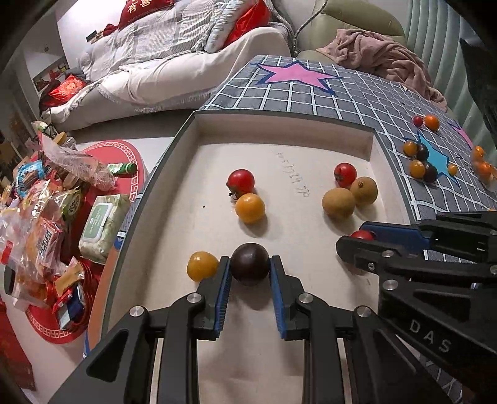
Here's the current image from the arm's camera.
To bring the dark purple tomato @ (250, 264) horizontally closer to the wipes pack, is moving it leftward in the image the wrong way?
no
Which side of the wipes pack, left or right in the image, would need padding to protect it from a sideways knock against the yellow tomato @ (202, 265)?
right
